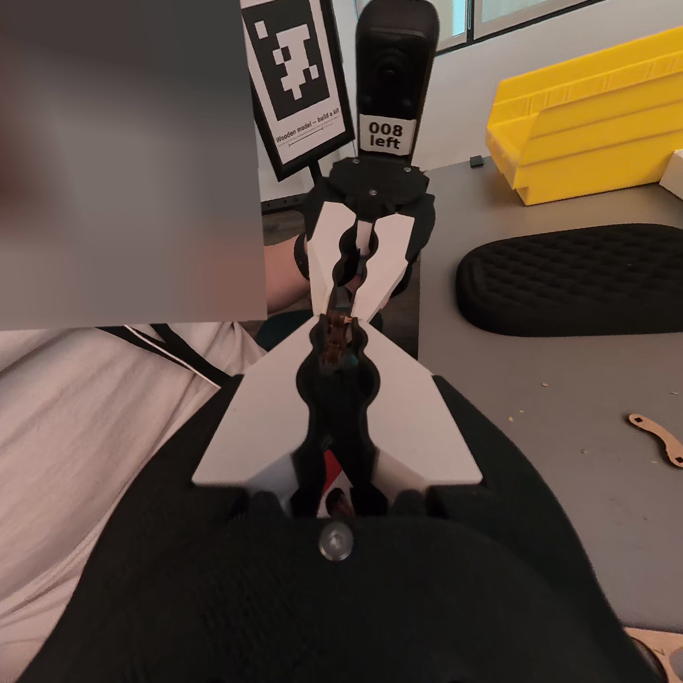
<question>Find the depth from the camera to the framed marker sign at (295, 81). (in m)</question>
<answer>0.560</answer>
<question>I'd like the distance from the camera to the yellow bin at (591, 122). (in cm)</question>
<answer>28.4</answer>
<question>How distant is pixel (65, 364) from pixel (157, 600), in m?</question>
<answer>0.203</answer>
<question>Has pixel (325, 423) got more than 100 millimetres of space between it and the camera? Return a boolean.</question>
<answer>True</answer>
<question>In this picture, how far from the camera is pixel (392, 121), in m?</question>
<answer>0.192</answer>
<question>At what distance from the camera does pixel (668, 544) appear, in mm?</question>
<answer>129</answer>
